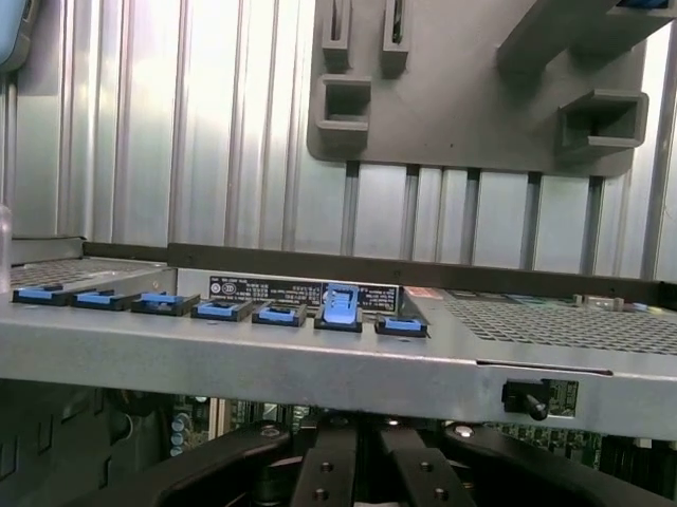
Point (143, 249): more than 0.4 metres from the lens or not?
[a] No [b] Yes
a
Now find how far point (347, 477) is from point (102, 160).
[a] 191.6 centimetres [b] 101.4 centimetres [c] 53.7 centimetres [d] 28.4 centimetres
d
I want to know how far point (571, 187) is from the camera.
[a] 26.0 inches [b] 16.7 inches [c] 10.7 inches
c
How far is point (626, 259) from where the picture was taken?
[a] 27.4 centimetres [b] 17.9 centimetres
a
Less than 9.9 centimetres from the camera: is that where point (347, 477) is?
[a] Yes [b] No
a
